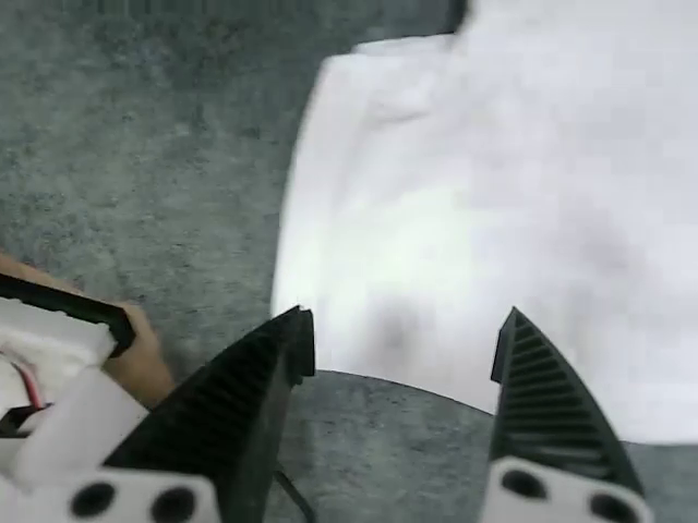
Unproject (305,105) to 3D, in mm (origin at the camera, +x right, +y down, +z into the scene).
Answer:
(-11, -44, 145)

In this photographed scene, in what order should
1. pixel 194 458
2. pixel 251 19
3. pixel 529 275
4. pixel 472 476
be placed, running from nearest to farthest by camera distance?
pixel 194 458
pixel 251 19
pixel 529 275
pixel 472 476

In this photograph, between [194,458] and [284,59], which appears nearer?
[194,458]

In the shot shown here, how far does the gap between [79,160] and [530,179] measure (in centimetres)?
13.9

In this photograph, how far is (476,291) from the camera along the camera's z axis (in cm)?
17.2

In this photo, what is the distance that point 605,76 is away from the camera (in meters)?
0.140

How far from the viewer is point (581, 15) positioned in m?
0.133

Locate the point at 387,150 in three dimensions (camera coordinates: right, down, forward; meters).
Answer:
(0.014, -0.032, 0.150)

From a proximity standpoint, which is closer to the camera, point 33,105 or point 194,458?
point 194,458

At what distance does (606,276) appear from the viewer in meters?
0.167

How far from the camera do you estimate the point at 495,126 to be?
5.77 inches

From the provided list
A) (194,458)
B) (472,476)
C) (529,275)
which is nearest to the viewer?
(194,458)

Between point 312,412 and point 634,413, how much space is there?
0.126m

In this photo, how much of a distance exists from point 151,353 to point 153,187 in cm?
6.7

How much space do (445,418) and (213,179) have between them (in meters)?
0.129

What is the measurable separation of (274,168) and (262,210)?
0.015 meters

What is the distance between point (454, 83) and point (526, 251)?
60 millimetres

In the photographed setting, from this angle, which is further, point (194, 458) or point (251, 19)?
point (251, 19)

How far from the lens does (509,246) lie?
16.4 cm

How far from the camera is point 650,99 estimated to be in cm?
14.3

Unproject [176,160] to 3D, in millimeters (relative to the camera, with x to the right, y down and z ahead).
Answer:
(-51, -29, 154)

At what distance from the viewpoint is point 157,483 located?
2.94 inches

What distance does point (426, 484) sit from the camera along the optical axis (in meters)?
0.218
